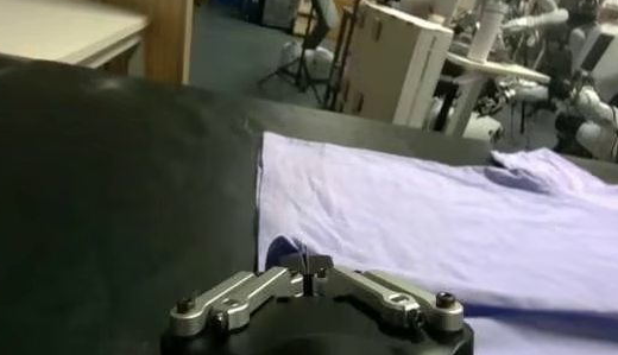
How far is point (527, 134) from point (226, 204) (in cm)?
391.8

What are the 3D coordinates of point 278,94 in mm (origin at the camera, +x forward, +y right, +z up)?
(3253, -259, 698)

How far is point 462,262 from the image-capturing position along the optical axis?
327 mm

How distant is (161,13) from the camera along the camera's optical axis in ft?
3.28

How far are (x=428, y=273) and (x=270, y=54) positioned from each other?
4.50m

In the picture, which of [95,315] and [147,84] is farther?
[147,84]

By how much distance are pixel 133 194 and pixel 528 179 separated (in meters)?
0.45

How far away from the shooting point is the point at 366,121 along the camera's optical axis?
58.5cm

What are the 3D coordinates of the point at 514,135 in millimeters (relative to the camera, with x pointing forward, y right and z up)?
(3520, 1801, 369)

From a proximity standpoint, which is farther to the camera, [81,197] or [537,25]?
[537,25]

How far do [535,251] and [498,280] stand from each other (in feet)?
0.26

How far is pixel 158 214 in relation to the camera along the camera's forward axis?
11.57 inches

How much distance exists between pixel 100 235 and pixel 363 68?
1592 millimetres

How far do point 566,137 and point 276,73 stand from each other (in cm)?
236.0

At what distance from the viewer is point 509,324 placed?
27.2cm

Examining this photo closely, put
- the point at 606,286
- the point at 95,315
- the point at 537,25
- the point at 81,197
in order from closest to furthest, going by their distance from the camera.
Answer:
the point at 95,315 → the point at 81,197 → the point at 606,286 → the point at 537,25

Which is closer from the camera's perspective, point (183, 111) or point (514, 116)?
point (183, 111)

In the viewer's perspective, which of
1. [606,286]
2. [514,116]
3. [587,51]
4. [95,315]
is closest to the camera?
[95,315]

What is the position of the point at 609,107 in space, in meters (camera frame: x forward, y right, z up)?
(1.555, 1.157, 0.272)

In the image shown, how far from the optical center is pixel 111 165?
336 millimetres

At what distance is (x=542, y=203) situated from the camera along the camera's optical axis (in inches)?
18.30

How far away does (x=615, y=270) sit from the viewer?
371 mm

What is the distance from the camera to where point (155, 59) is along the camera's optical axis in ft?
3.48
